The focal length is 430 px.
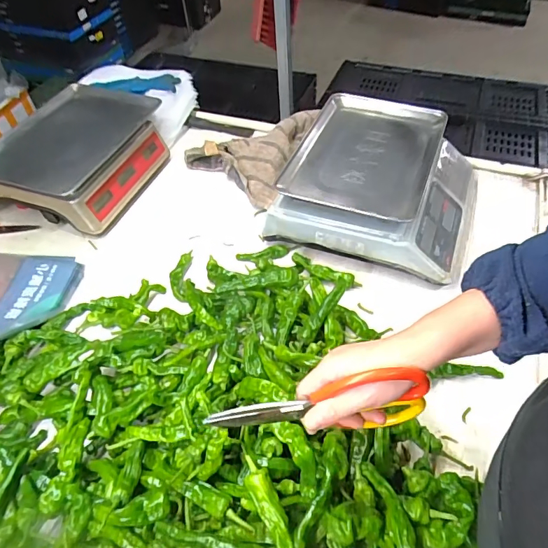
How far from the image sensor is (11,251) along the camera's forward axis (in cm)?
86.4

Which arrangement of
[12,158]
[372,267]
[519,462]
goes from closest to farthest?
[519,462] → [372,267] → [12,158]

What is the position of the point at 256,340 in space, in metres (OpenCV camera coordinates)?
(-0.024, 0.094, 0.605)

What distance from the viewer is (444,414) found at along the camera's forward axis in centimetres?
59.4

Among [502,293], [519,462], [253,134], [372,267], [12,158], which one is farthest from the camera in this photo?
[253,134]

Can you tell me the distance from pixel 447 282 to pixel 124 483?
56.2cm

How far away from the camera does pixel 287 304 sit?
2.152ft

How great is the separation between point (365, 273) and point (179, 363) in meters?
0.357

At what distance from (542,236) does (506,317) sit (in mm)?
95

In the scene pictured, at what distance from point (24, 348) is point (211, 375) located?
0.990 ft

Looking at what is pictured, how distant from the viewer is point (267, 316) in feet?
2.139

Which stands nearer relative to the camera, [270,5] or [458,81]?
[270,5]

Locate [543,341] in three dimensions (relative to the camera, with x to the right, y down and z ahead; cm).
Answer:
(22.4, 5.6, 34.9)

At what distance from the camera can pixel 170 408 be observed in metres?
0.587

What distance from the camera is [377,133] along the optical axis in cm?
84.9

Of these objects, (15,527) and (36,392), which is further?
(36,392)

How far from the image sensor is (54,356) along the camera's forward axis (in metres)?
0.646

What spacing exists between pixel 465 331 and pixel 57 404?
1.735 ft

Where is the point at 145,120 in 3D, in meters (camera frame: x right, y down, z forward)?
(-0.285, -0.340, 0.970)

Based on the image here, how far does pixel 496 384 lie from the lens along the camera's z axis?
1.994ft

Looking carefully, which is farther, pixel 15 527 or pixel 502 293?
pixel 15 527

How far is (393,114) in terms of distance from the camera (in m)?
0.897

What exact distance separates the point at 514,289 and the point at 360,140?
0.557 m
